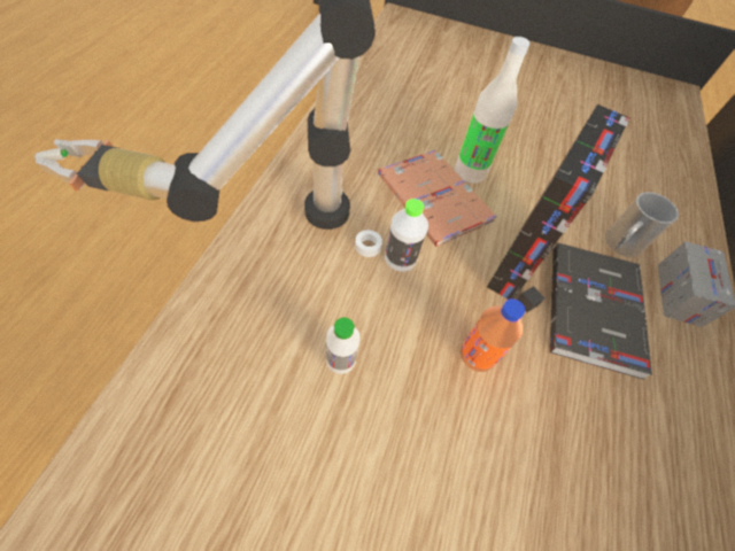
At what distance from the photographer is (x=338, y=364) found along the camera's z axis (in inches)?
25.90

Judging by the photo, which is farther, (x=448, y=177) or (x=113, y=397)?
(x=448, y=177)

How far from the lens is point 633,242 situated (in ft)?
2.79

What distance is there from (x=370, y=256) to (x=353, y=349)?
0.822 feet

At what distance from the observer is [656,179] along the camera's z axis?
1.03 metres

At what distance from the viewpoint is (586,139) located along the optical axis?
621 mm

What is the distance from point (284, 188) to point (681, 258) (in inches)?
31.51

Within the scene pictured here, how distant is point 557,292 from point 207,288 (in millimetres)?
644

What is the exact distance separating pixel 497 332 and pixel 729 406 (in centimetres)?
46.4

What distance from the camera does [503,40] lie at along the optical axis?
133.6cm

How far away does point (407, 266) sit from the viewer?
0.80 m

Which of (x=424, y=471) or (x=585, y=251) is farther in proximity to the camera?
(x=585, y=251)

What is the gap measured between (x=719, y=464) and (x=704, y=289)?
0.948 ft

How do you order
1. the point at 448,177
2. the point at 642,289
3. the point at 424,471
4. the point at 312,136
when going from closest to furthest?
the point at 424,471, the point at 312,136, the point at 642,289, the point at 448,177

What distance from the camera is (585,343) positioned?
0.74 metres

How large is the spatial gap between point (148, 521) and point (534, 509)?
0.53m

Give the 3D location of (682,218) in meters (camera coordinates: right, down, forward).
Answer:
(0.720, -0.130, 0.964)

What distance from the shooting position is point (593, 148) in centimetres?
61.0

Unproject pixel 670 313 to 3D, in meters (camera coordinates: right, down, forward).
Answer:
(0.573, 0.073, 0.799)

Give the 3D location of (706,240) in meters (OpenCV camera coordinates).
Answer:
(0.750, -0.077, 0.932)

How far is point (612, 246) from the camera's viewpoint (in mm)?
889

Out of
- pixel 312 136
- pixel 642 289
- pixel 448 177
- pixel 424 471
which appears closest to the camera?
pixel 424 471
